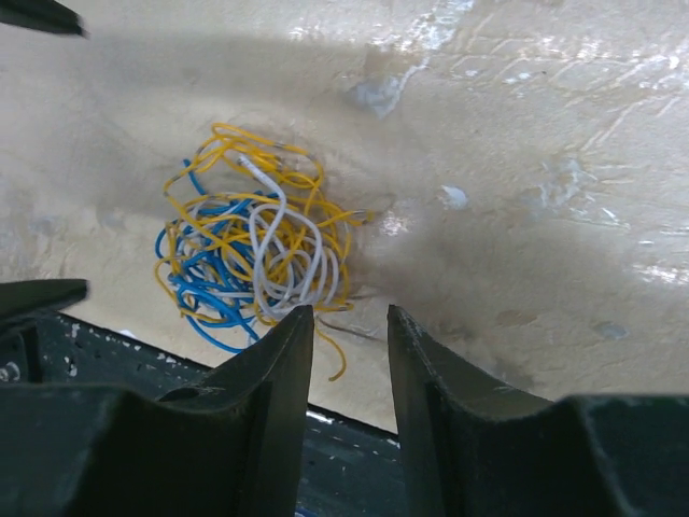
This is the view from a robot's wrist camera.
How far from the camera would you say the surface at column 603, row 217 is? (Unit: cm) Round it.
Roughly 14 centimeters
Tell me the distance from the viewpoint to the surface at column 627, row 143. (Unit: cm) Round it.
Roughly 13 centimeters
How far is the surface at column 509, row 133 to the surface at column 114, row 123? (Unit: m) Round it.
Roughly 0.18 meters
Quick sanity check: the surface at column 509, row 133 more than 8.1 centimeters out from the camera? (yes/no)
Yes
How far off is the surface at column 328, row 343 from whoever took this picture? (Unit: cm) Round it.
Roughly 19 centimeters
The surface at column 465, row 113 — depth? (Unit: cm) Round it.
Roughly 14 centimeters
